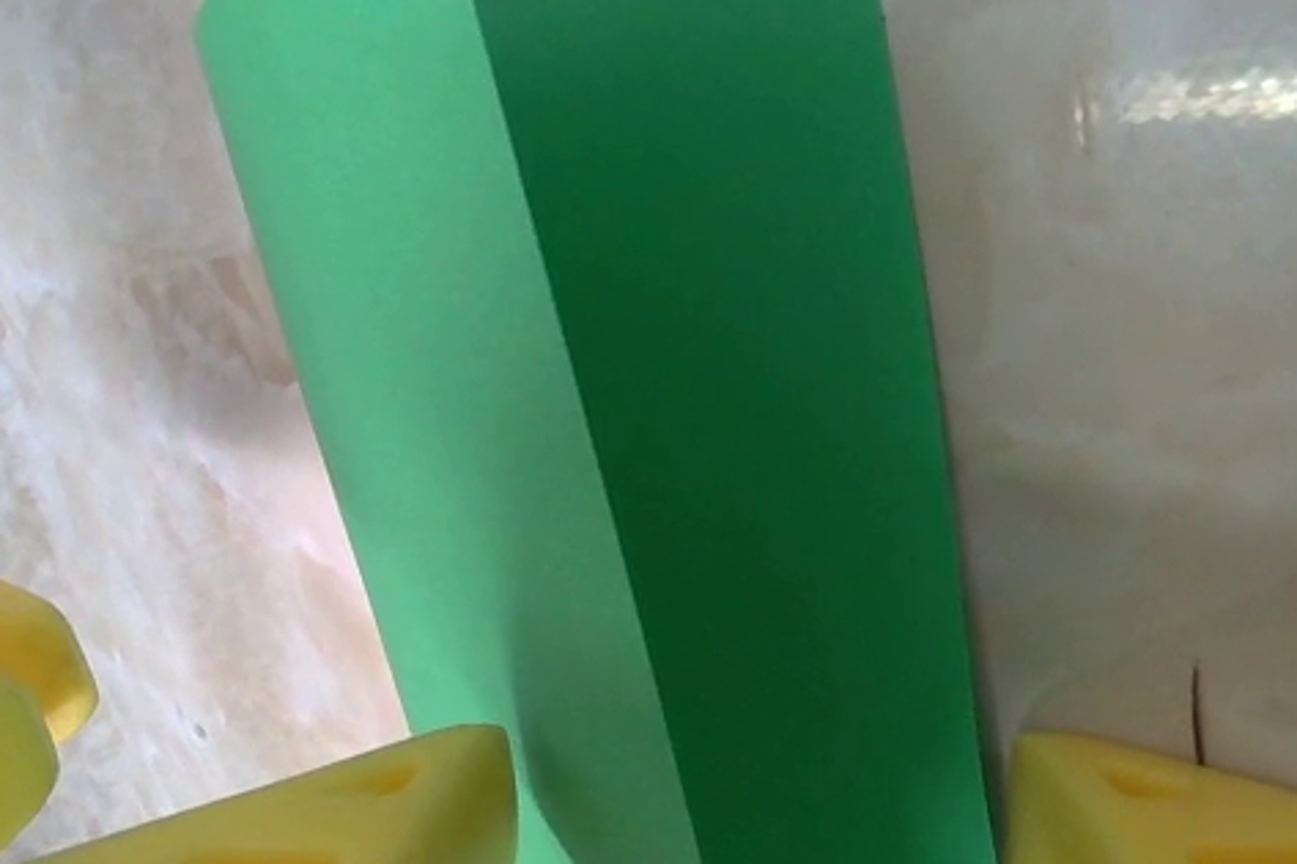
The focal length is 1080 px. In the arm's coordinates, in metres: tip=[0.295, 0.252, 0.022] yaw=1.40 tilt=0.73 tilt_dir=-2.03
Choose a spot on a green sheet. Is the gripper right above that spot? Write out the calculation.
Green sheet: at (656, 547)
Going straight down, the gripper lands at: (765, 775)
Gap right in the image ~ 0.001 m
Gap up in the image ~ 0.025 m
Image right, in the arm's axes = (cos(yaw), sin(yaw)) = (cos(1.40), sin(1.40)) = (0.170, 0.985)
Image up, in the arm's axes = (-sin(yaw), cos(yaw)) = (-0.985, 0.170)
Move = gap right * image right + gap up * image up = 0.001 * (0.170, 0.985) + 0.025 * (-0.985, 0.170) = (-0.024, 0.005) m
Goal = tip + move = (0.295, 0.252) + (-0.024, 0.005) = (0.271, 0.257) m
Length of the move = sqrt((-0.024)**2 + 0.005**2) = 0.025 m
Lined up (within 0.02 m)? 0.025 >= 0.02, so no
